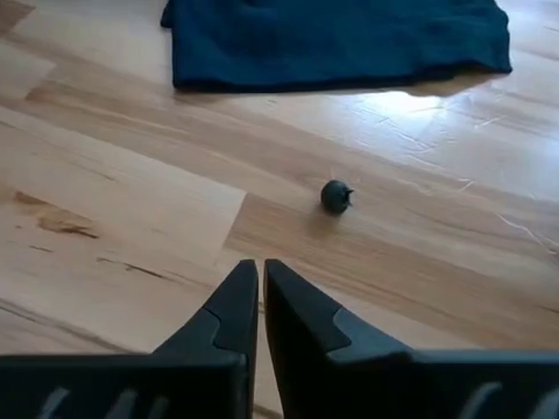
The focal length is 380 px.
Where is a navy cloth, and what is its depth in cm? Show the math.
Location: (338, 42)
Edges: (171, 46), (509, 46)
Size in the image = 509 - 171 = 338 px
Physical size ~ 21.8 cm
Depth = focal length * physical size / size in the image = 380 * 21.8 / 338 = 24.5 cm
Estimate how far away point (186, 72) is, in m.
0.222
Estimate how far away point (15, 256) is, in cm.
17.0
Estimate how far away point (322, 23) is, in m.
0.254
